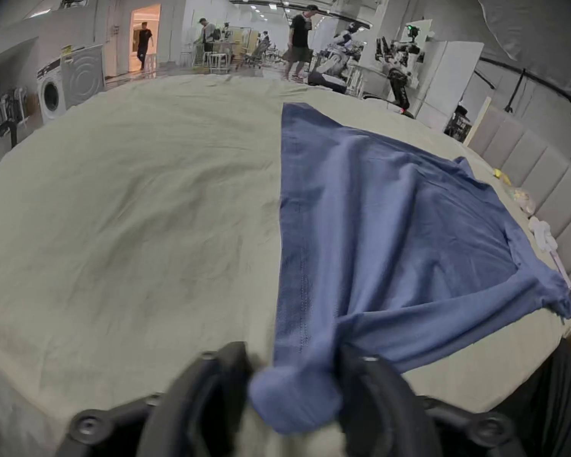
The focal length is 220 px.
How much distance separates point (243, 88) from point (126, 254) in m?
0.625

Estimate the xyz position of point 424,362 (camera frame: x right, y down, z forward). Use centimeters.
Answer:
(9.6, 8.9, 10.9)

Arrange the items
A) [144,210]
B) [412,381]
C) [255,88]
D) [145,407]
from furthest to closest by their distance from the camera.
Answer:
[255,88], [144,210], [412,381], [145,407]

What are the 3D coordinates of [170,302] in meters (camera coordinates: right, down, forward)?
(-0.070, 0.043, 0.114)

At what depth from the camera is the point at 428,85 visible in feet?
8.165

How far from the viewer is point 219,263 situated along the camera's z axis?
0.461 ft

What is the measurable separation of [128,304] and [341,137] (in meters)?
0.364

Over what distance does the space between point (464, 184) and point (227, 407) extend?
568 millimetres

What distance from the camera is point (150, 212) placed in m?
0.162

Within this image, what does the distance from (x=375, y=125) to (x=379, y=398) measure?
61.9cm

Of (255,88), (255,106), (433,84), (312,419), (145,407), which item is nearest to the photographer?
(145,407)

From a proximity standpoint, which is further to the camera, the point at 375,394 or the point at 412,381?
the point at 412,381

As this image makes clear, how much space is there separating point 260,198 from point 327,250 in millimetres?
79

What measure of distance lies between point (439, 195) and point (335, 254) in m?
0.274

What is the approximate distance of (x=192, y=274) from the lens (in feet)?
0.429

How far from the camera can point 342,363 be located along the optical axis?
86mm

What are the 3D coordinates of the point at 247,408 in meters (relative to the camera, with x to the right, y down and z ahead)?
(-0.019, 0.086, 0.080)

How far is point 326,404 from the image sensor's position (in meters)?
0.077

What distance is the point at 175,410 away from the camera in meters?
0.045

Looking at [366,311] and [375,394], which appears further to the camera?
[366,311]

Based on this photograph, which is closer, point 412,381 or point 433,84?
point 412,381

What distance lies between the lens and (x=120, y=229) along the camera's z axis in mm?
145

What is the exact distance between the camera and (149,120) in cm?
31.6
